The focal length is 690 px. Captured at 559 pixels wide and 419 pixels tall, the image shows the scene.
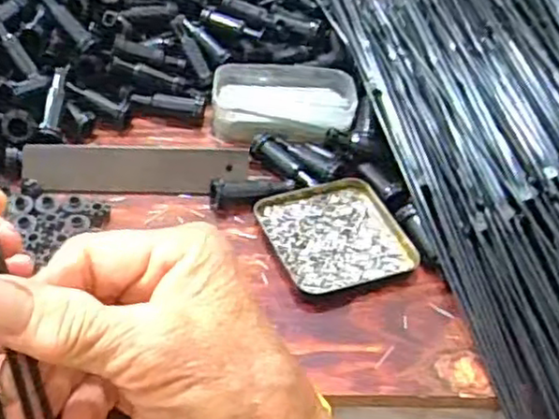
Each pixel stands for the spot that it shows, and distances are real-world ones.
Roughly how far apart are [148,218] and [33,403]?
11.76 inches

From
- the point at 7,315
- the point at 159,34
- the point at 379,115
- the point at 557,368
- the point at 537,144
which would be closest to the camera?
the point at 7,315

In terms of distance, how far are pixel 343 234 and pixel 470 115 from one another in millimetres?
133

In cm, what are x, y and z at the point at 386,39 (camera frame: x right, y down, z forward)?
(8.8, -14.4, 59.8)

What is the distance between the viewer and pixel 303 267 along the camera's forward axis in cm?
49.6

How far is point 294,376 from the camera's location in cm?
22.1

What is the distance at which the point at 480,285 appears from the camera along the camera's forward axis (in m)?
0.487

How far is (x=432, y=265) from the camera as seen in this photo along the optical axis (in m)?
0.504

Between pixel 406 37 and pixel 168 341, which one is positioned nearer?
pixel 168 341

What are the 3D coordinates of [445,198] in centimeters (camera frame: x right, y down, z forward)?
(11.8, -0.8, 51.6)

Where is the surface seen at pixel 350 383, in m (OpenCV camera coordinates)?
(0.044, 0.110, 0.440)

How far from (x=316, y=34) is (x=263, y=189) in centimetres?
18.6

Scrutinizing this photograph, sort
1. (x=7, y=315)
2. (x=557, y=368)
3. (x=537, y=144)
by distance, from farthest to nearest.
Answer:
(x=537, y=144)
(x=557, y=368)
(x=7, y=315)

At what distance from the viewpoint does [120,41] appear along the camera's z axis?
57.7cm

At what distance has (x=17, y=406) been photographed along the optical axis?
0.224 meters

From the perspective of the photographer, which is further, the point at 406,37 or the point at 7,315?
the point at 406,37

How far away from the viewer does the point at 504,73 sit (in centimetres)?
55.5

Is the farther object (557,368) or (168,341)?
(557,368)

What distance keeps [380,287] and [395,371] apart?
0.067 meters

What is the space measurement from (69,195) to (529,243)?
33.0 cm

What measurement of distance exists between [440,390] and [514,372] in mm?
48

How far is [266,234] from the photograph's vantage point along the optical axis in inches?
20.04

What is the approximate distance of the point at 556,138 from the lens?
52.0 centimetres
